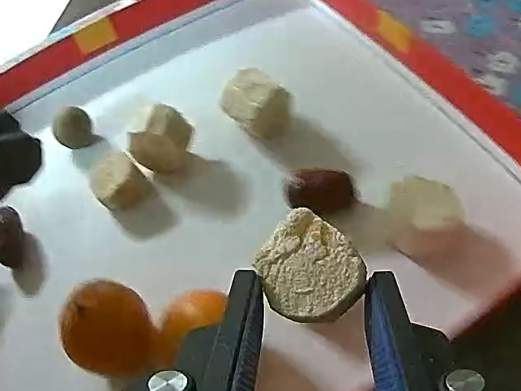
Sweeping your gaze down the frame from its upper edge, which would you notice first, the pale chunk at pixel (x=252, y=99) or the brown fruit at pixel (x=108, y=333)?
the pale chunk
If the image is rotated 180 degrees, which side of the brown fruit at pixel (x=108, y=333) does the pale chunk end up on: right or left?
left
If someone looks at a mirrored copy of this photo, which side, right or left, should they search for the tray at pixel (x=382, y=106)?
left
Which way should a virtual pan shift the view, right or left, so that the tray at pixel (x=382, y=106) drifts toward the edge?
left
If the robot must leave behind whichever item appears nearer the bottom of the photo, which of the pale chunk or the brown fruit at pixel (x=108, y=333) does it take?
the pale chunk
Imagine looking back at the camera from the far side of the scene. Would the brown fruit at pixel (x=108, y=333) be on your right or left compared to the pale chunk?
right
